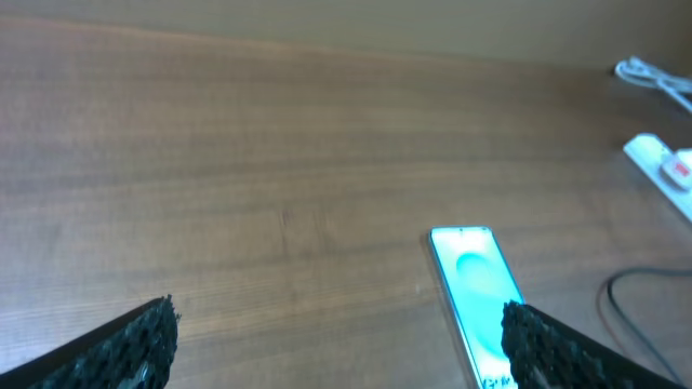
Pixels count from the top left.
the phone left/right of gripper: right
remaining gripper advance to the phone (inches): 6.6
